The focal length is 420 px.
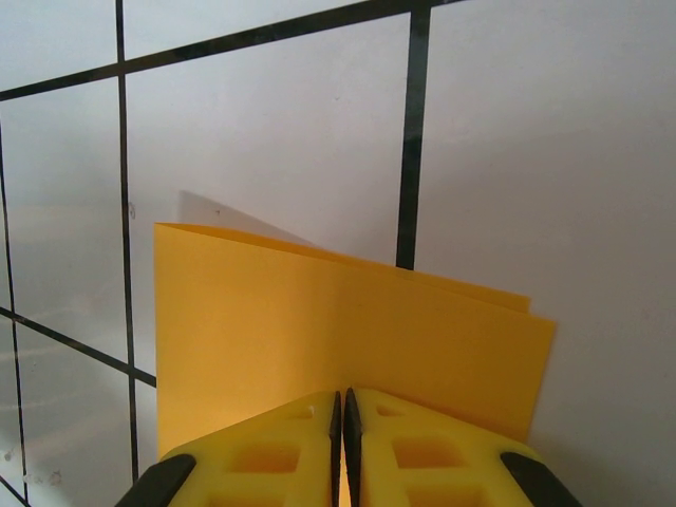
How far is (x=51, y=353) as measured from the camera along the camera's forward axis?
0.587 feet

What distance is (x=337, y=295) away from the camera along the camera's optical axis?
9.0 centimetres

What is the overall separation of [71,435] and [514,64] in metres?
0.209

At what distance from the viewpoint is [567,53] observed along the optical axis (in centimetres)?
6.5

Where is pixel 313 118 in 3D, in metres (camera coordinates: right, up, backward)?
(-0.005, 0.031, -0.092)

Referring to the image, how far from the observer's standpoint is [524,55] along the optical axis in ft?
0.223

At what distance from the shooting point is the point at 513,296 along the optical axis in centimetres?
7.3

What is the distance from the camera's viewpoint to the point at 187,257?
0.110 meters

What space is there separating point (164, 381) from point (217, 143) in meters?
0.071

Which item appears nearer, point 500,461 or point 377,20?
point 500,461

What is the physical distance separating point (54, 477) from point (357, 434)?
19.2 cm

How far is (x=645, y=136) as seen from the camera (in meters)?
0.060

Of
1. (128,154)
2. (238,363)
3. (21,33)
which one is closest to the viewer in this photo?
(238,363)

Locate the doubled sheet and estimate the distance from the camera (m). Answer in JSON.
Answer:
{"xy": [349, 317], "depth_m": 0.089}

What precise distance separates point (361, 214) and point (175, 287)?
0.193 ft

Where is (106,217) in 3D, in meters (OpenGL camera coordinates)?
(-0.080, 0.014, -0.143)

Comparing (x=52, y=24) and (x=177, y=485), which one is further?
(x=52, y=24)

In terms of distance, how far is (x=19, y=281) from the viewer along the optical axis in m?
0.189
